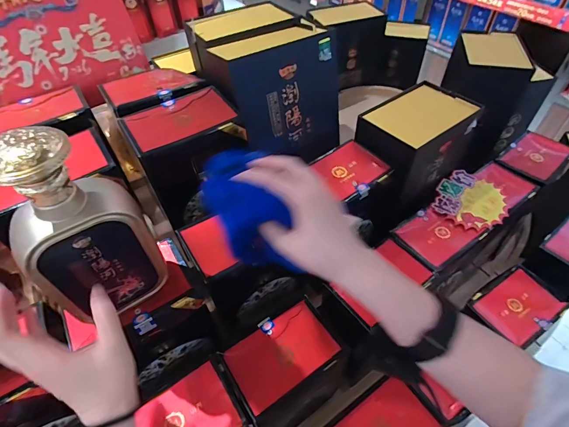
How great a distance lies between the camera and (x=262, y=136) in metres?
0.529

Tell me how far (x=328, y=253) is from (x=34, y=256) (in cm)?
25.2

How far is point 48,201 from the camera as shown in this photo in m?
0.265

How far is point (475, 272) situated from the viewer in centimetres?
79.1

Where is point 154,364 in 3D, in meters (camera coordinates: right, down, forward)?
(-0.176, 0.205, 0.450)

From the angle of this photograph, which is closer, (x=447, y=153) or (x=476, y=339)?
(x=476, y=339)

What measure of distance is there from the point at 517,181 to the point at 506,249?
0.245m

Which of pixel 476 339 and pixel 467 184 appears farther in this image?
pixel 467 184

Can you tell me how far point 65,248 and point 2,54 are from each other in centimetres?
41.7

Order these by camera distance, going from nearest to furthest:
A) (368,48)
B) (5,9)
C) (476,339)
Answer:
(476,339), (5,9), (368,48)

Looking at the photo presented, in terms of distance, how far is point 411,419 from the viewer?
469 mm

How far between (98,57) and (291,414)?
2.174ft

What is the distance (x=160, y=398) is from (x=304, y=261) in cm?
27.0

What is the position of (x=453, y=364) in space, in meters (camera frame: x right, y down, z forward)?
(0.155, 0.138, 0.303)

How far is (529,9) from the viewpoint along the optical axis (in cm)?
179.9

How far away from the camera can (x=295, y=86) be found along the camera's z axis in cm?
51.5

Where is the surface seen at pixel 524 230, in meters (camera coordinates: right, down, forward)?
(0.597, 0.042, 0.825)

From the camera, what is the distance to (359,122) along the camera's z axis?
1.838 feet

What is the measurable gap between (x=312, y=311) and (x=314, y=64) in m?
0.375

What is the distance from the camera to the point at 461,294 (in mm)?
803

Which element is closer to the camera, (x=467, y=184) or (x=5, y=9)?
(x=5, y=9)

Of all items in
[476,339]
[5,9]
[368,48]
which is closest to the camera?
[476,339]

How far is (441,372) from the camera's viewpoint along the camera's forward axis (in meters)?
0.312
